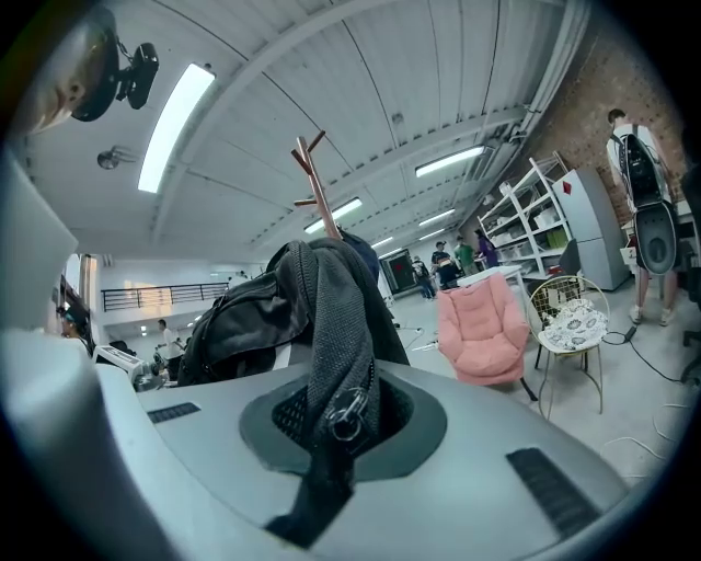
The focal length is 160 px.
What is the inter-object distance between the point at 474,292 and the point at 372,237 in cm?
434.5

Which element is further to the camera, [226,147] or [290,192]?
[290,192]

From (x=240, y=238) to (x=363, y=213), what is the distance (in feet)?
9.532

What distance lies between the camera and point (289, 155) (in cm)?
170.5

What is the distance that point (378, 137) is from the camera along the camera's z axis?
1835 mm

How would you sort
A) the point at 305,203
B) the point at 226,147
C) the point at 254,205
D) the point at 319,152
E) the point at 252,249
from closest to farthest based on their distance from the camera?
the point at 305,203 → the point at 226,147 → the point at 319,152 → the point at 254,205 → the point at 252,249

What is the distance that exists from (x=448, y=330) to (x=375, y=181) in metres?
2.814

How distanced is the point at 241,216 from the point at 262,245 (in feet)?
3.312

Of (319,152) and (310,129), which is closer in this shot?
(310,129)

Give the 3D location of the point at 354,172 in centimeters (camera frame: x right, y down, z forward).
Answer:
(5.3, -170.8, 239.9)

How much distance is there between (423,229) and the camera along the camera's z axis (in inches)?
202.98

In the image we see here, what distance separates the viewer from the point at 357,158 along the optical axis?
2136mm

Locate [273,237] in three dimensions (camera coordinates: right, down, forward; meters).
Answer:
(-1.620, -0.863, 3.210)

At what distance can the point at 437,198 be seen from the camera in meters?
4.280

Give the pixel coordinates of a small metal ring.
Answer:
[344,412]

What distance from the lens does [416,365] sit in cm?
194.0

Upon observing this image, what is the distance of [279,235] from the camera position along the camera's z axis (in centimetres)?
325.9

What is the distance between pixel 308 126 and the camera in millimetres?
1405
